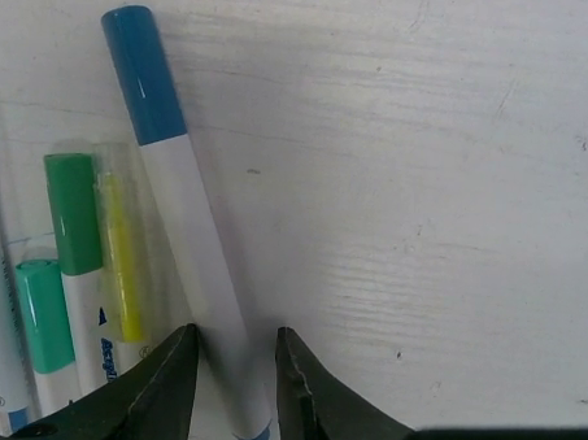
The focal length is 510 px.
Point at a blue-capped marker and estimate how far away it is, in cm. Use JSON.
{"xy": [131, 31], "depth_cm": 11.7}
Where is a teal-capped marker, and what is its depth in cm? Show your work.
Location: (42, 304)
Endpoints: (28, 339), (69, 332)
Apparent span = √((69 - 28)² + (339 - 332)²) = 42 px
Actual span ≈ 1.1 cm
Depth = focal length × actual span / apparent span = 510 × 1.1 / 42 = 13.4 cm
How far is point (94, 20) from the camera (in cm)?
12.2
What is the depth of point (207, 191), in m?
0.135
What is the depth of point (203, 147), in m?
0.131
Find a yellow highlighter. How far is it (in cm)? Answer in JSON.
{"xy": [122, 242], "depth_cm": 13.5}
